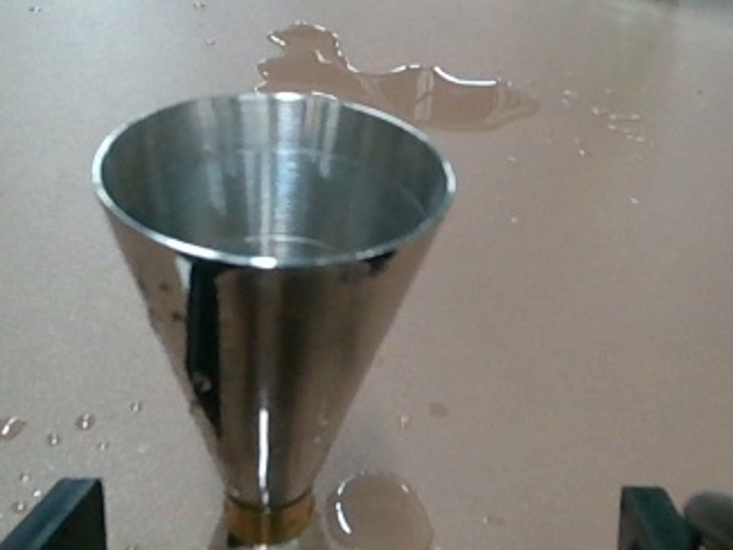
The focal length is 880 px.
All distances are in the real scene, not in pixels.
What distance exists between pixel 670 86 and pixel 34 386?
1.230ft

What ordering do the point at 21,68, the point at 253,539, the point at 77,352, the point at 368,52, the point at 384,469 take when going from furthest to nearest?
the point at 368,52
the point at 21,68
the point at 77,352
the point at 384,469
the point at 253,539

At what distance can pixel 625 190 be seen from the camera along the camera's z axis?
374 mm

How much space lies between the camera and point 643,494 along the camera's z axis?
0.144 metres

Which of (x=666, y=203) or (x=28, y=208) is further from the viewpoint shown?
(x=666, y=203)

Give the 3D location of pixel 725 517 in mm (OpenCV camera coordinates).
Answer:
(48, 32, 117)

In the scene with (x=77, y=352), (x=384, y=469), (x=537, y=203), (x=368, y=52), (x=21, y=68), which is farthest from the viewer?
(x=368, y=52)

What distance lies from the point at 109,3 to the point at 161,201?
440mm

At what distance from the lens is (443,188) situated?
121mm

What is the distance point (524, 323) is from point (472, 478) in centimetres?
7.2

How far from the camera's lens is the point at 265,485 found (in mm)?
144

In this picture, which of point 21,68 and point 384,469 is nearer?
point 384,469

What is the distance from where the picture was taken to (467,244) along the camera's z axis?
1.079ft

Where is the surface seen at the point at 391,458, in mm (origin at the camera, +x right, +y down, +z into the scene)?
(7, 49, 238)

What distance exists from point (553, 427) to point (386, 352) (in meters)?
0.056

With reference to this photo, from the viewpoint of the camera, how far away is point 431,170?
0.124 m

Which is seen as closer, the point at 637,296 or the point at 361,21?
the point at 637,296

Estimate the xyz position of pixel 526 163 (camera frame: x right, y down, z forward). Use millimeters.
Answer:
(72, -50, 388)

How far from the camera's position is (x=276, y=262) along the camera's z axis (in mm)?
103

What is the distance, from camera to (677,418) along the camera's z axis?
0.258 metres

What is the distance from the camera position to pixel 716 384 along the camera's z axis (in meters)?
0.270

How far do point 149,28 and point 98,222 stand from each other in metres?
0.212

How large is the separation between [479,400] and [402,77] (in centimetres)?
25.0
